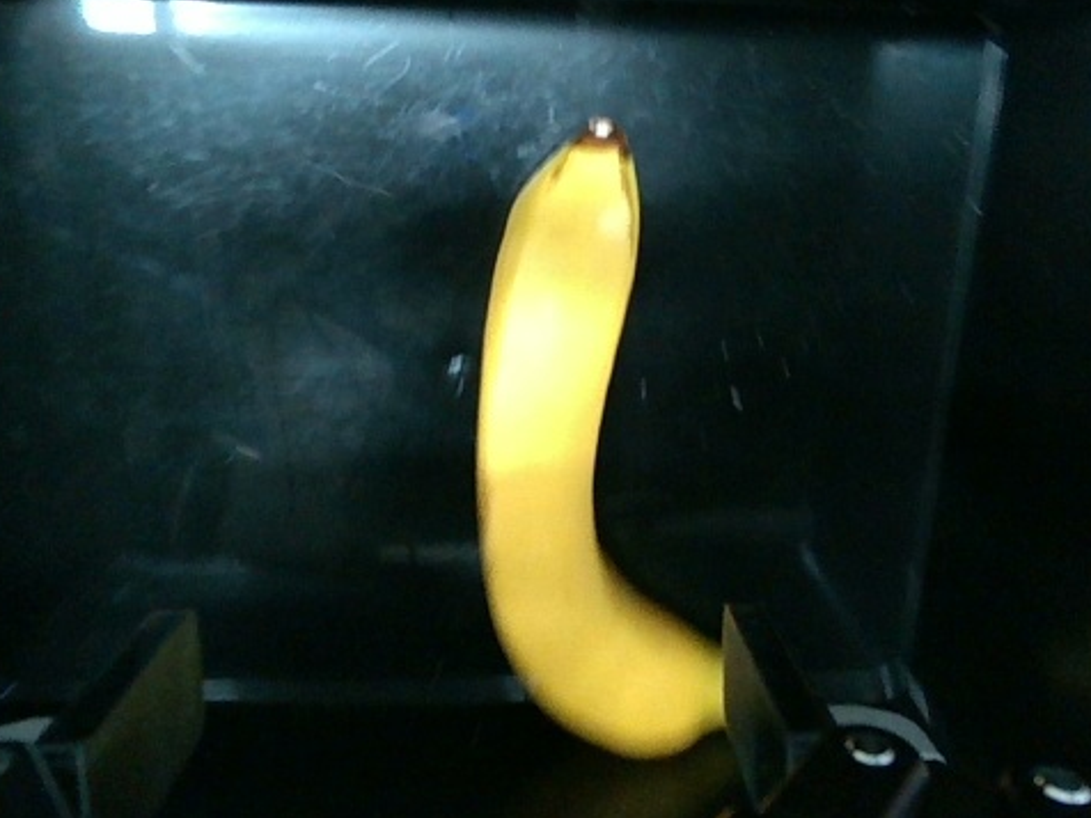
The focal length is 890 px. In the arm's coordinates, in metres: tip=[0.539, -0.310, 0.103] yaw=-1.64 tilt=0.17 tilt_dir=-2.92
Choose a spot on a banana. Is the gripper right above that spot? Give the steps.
Banana: pixel (562, 422)
Where the gripper would land: (470, 462)
Gap right in the image ≈ 0.024 m
Gap up in the image ≈ 0.012 m
Image right, in the arm's axes = (cos(yaw), sin(yaw)) = (cos(-1.64), sin(-1.64)) = (-0.069, -0.998)
Image up, in the arm's axes = (-sin(yaw), cos(yaw)) = (0.998, -0.069)
Move = gap right · image right + gap up · image up = 0.024 · (-0.069, -0.998) + 0.012 · (0.998, -0.069) = (0.010, -0.025) m
Goal = tip + move = (0.539, -0.310) + (0.010, -0.025) = (0.549, -0.335) m
Length of the move = √(0.010² + (-0.025)²) = 0.027 m
Lined up (within 0.02 m)? 0.027 ≥ 0.02, so no
